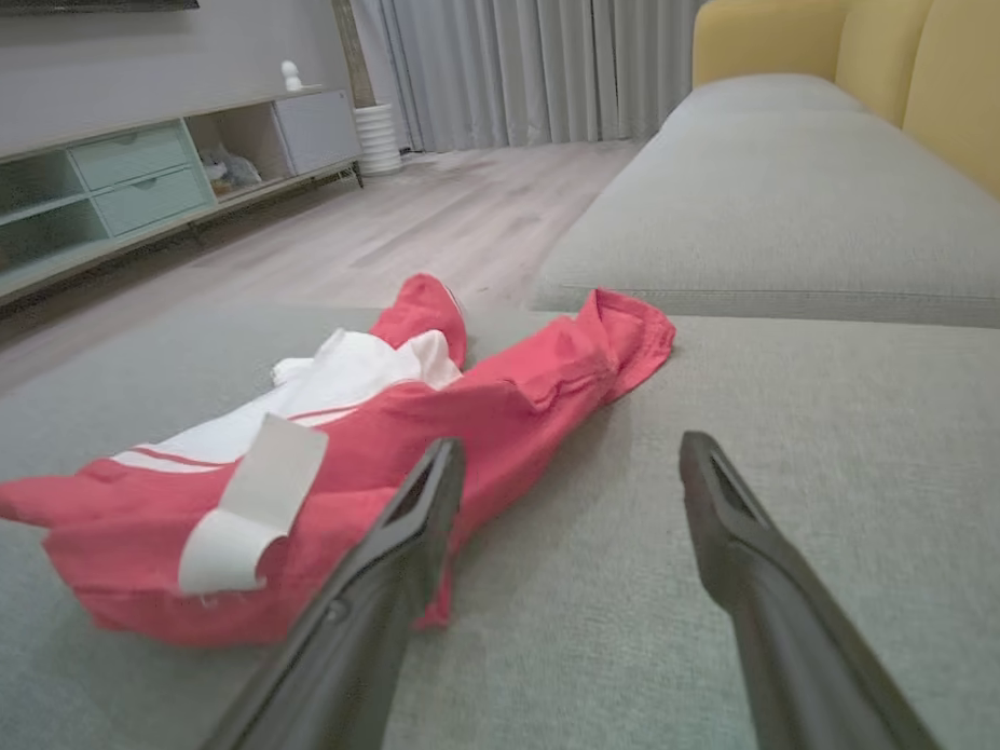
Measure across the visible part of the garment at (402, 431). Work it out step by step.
Physical size ≈ 29.4 cm
Edges: (76, 595), (652, 307)
Apparent size = √((652 − 76)² + (595 − 307)²) = 644 px
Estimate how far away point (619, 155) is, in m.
2.88
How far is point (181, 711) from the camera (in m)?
0.17
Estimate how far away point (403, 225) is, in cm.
213.7
